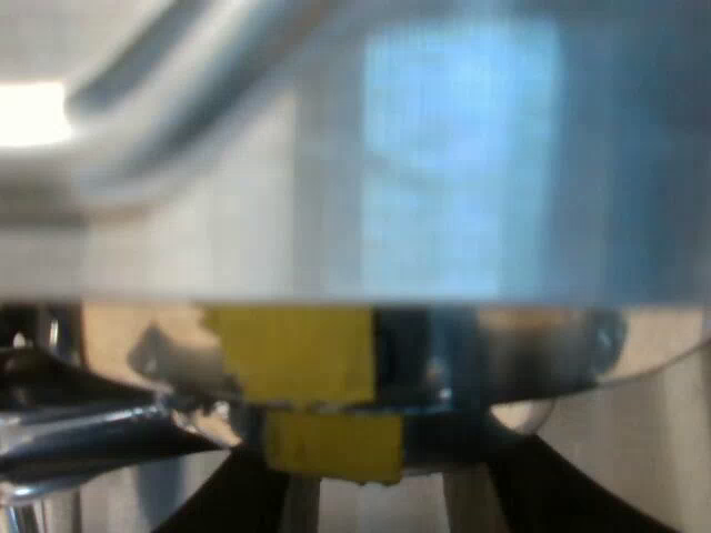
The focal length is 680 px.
Check whether the distance from the camera to the spot at (x=513, y=486) is below 20 cm.
yes
distance from the spot at (x=496, y=485) to the spot at (x=513, y=486)? Answer in centimetres. Leave out the unit.
0.4
What's the z-distance of the spot at (x=253, y=510) from the camera? Answer in centimetres. Leave out the unit.
7.3
what depth is the spot at (x=558, y=513) at
Answer in centimetres. Leave out the unit.
6.9
distance from the spot at (x=558, y=513) to the spot at (x=238, y=464)? Answer in centimetres. Leave out the unit.
3.6
I'd like the distance from the camera to the spot at (x=238, y=464). Answer in centimetres. Leave out the unit.
8.1
